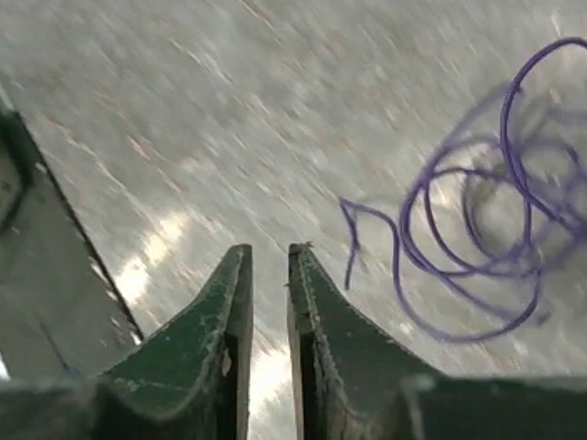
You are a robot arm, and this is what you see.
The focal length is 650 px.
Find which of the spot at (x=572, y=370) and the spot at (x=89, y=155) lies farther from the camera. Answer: spot at (x=89, y=155)
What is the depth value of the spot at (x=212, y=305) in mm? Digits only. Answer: 108
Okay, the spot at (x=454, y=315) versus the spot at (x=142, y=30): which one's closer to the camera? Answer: spot at (x=454, y=315)
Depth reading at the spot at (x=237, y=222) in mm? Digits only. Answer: 289
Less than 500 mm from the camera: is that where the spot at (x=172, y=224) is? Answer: Yes.
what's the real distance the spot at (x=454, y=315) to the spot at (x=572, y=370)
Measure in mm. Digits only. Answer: 41
